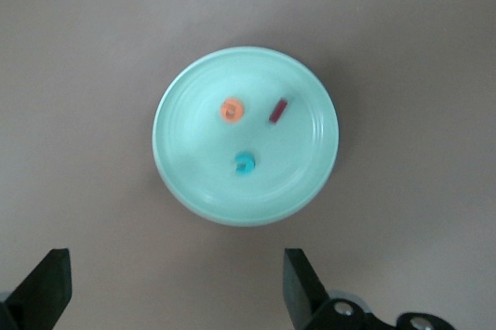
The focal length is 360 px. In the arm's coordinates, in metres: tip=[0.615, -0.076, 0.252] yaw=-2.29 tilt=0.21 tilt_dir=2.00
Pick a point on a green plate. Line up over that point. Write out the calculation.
Green plate: pixel (310, 172)
Where the gripper would land: (211, 114)
Gap right in the image ≈ 0.111 m
Gap up in the image ≈ -0.063 m
Image right, in the arm's axes = (cos(yaw), sin(yaw)) = (cos(-2.29), sin(-2.29)) = (-0.659, -0.752)
Image up, in the arm's axes = (-sin(yaw), cos(yaw)) = (0.752, -0.659)
Move = gap right × image right + gap up × image up = 0.111 × (-0.659, -0.752) + (-0.063) × (0.752, -0.659) = (-0.121, -0.042) m
New position = tip + move = (0.615, -0.076) + (-0.121, -0.042) = (0.494, -0.118) m
Distance to move = √((-0.121)² + (-0.042)²) = 0.128 m
Lined up before moving (within 0.02 m)? 0.128 ≥ 0.02, so no
